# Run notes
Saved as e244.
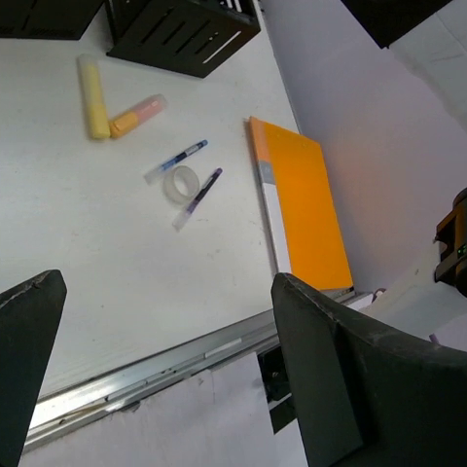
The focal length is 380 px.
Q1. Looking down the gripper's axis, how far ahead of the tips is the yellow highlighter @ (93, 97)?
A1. 35.5 cm

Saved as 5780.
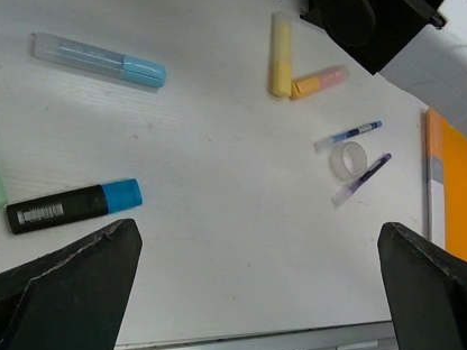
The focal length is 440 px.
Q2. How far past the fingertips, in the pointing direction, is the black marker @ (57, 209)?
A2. 12.3 cm

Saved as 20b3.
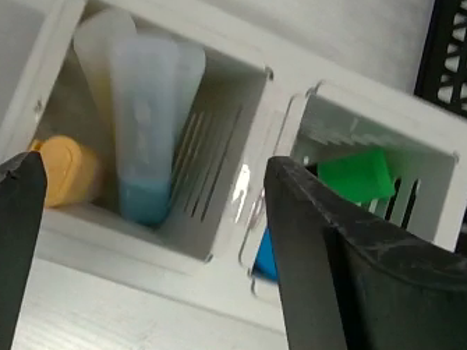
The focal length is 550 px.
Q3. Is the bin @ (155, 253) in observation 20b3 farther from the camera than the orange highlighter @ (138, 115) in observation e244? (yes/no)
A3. no

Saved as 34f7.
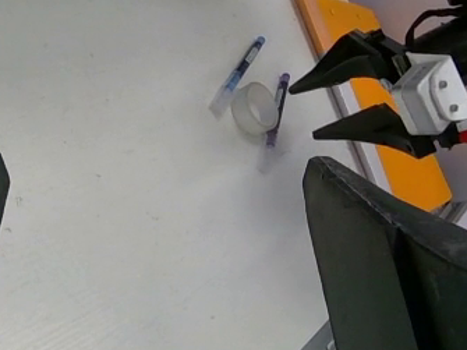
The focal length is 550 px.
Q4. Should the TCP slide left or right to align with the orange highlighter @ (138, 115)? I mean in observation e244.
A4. left

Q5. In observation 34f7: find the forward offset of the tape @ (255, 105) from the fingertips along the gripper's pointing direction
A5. 27.0 cm

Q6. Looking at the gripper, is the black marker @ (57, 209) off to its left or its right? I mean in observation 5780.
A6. left

